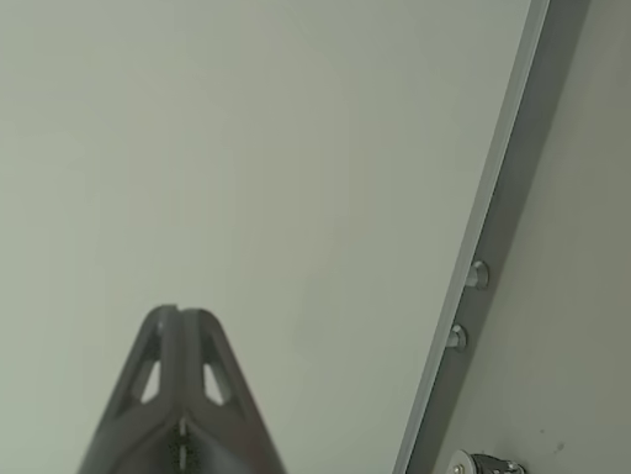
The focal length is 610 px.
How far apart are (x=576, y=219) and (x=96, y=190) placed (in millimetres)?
519

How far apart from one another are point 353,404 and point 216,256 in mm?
314

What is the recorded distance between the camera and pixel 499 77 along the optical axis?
2.333ft

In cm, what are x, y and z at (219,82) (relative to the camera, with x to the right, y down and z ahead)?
(-9.6, -15.7, 62.1)

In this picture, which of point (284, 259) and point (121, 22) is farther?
point (284, 259)

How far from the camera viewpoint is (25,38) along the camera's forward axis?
54.0 centimetres

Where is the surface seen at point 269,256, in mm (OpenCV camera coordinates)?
(-54, 23, 724)

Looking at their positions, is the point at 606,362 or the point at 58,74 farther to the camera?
the point at 606,362

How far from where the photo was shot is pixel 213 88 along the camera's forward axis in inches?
24.44

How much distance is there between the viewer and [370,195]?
28.72 inches

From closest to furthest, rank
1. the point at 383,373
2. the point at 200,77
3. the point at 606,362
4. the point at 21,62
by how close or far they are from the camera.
the point at 21,62 → the point at 200,77 → the point at 606,362 → the point at 383,373

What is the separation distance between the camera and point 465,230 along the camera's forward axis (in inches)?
31.04

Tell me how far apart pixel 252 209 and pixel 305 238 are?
7.7cm

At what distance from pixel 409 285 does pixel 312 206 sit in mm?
176

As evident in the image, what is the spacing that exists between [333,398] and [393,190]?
0.302 metres

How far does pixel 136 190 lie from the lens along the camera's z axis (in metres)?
0.639

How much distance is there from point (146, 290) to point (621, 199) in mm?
499

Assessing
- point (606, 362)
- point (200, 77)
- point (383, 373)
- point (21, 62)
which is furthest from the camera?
point (383, 373)

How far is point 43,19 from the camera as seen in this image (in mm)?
540

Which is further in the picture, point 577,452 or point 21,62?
point 577,452

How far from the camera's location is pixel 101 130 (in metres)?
0.600

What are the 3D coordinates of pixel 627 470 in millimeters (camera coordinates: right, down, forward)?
(300, 231, 664)

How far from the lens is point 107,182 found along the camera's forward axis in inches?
24.58
